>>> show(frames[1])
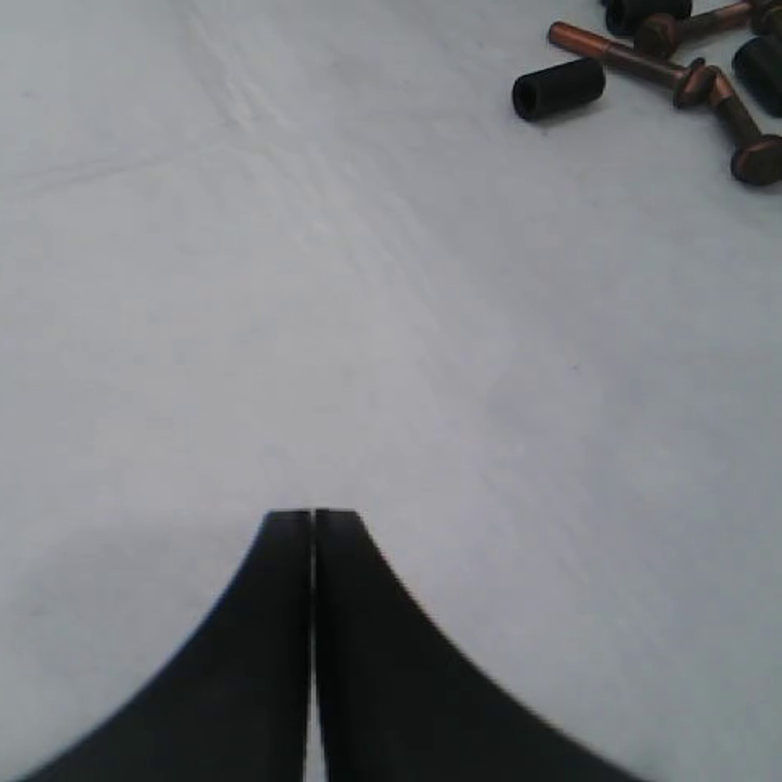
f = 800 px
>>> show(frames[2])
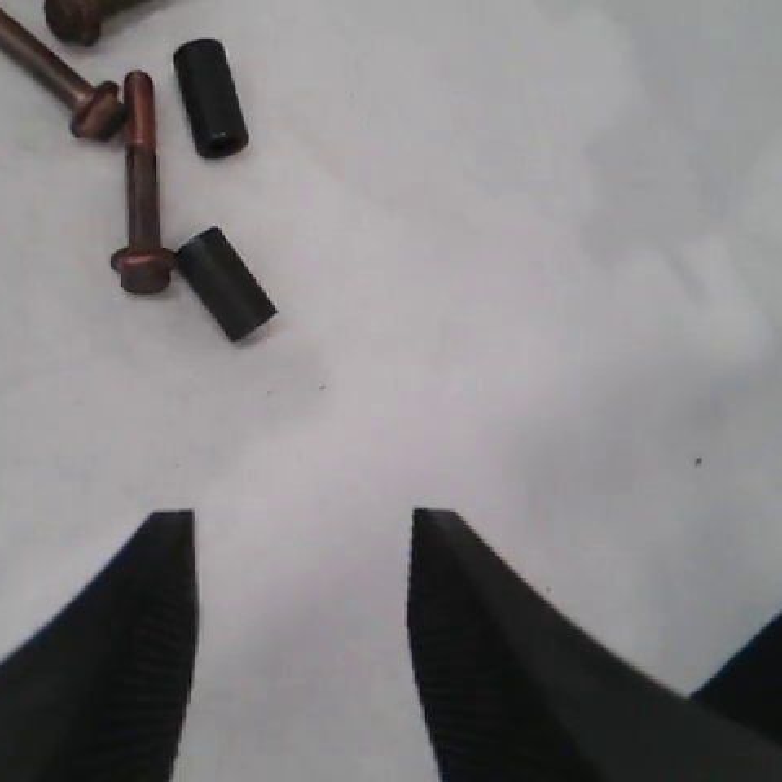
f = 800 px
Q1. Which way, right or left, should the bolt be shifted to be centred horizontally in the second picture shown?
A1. Right

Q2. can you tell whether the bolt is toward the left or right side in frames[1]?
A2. Right

